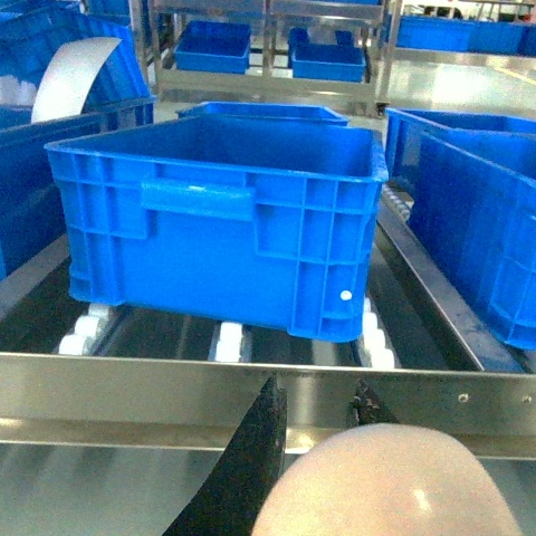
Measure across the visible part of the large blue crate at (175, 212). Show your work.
True span ~ 29.1 cm
Opposite edges: (63, 198), (372, 238)
Apparent span = sqrt((372 - 63)**2 + (238 - 198)**2) = 312 px
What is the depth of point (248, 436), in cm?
8.0
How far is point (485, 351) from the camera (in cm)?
40.1
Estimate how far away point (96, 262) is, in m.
0.446
